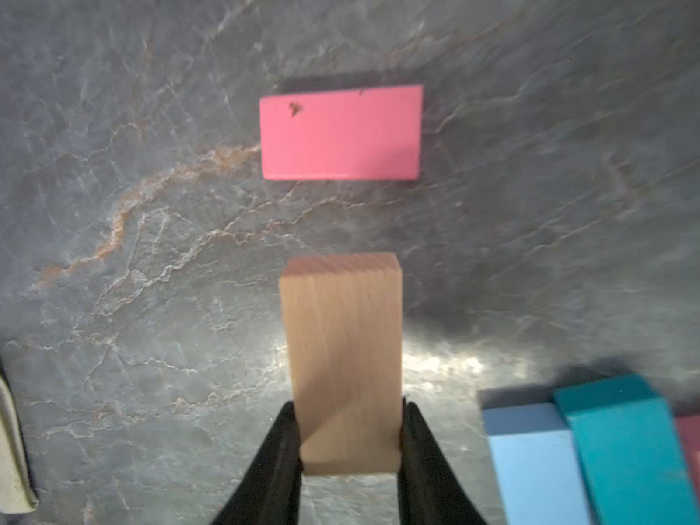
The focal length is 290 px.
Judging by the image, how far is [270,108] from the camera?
11.0cm

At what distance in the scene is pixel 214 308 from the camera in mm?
150

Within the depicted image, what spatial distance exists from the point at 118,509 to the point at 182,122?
241 mm

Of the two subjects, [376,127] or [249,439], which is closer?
[376,127]

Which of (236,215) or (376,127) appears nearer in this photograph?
(376,127)

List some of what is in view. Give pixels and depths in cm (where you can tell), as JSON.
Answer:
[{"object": "tan block", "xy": [341, 364]}, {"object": "pink block", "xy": [341, 133], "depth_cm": 10.6}, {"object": "light blue block", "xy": [528, 458], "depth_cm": 11.7}, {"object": "teal block", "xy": [623, 445], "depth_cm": 10.9}]

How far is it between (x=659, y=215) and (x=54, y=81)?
0.270 meters

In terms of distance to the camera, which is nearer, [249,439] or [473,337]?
[473,337]

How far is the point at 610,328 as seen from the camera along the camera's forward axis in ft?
0.374

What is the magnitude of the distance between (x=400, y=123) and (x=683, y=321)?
12.1cm

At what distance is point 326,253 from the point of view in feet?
0.432

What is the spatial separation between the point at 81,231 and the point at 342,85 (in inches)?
6.32

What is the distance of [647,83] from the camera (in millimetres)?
97

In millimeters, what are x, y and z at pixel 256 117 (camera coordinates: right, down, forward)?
(-41, -59, 126)

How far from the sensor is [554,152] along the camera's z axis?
10.6 centimetres

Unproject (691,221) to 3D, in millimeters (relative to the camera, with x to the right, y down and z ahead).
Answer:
(116, -13, 102)

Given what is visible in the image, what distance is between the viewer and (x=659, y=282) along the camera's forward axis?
10.8 cm

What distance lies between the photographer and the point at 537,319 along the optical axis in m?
0.119
